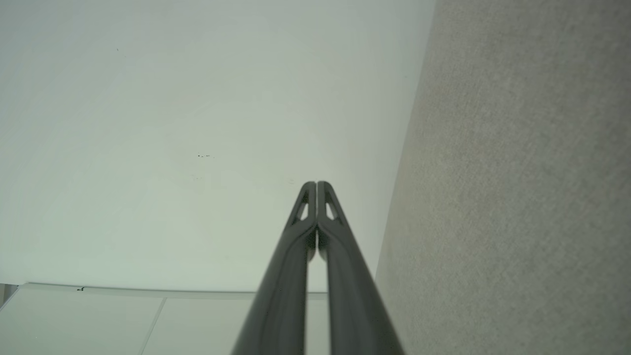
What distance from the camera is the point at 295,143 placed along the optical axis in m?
0.66

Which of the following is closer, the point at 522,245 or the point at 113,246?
the point at 522,245

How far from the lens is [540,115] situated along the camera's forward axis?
13.7 cm

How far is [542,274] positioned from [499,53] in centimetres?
15.0

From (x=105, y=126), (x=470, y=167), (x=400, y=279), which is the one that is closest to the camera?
(x=470, y=167)

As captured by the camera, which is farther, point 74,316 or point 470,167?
point 74,316

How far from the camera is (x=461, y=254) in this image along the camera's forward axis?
20.9 cm

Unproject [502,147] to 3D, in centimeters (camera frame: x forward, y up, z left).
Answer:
(16.5, 1.9, -13.2)

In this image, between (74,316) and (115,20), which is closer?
(115,20)

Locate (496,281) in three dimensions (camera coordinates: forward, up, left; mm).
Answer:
(170, -79, -133)

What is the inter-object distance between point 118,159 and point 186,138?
23.0 cm

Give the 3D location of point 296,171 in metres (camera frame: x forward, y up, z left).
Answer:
(0.707, 0.010, 0.054)

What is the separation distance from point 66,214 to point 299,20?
0.95m

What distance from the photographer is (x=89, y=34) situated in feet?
1.64

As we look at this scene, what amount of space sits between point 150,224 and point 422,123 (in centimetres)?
91.2

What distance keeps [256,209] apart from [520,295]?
2.347 ft

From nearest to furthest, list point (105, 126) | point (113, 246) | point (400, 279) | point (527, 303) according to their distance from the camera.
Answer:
point (527, 303) < point (400, 279) < point (105, 126) < point (113, 246)

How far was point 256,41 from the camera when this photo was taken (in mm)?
522

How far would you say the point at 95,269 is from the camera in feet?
2.95

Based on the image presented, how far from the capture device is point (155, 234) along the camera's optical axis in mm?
851

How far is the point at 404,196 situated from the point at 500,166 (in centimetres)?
18.7

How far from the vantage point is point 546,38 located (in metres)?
0.13

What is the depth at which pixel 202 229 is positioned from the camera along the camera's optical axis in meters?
0.84
